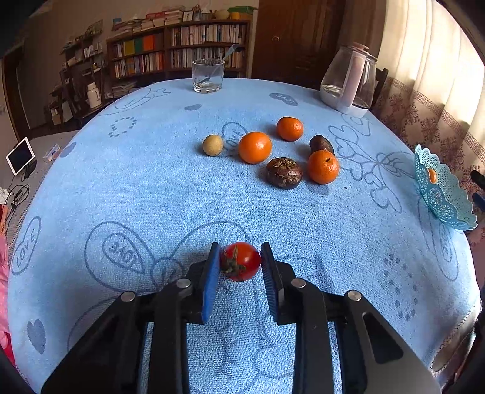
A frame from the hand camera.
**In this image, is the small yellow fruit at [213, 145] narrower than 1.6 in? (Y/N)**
Y

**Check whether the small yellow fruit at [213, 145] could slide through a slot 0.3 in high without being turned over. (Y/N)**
N

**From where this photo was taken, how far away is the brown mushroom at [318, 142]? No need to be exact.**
around 9 in

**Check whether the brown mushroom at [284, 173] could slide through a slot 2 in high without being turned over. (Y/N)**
Y

